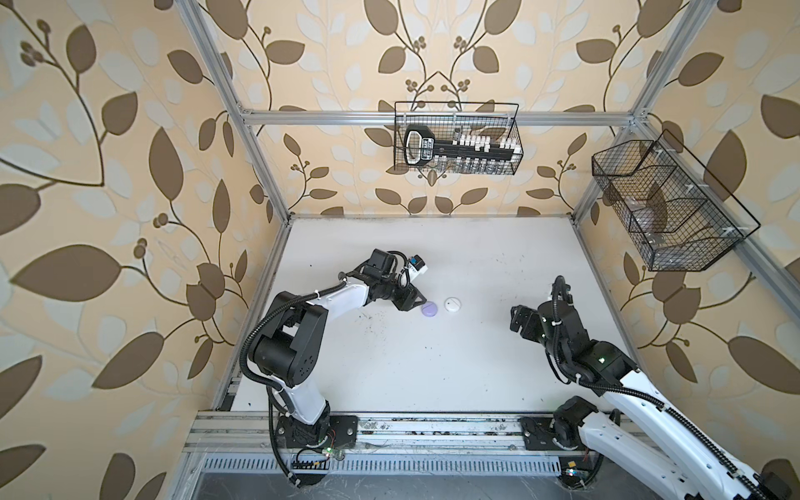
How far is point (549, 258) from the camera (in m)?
1.099
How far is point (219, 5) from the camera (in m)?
0.746
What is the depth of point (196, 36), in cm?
76.2
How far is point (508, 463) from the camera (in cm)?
71.7
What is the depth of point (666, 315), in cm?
84.0
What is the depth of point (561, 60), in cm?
82.1
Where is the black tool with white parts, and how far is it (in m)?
(421, 146), 0.847 m
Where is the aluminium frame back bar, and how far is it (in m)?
(246, 117), 0.932 m
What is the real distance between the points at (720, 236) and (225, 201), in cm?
124.5
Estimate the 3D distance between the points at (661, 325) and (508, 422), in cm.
50.4
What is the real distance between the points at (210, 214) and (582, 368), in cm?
94.5
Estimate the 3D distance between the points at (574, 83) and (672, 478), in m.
0.917
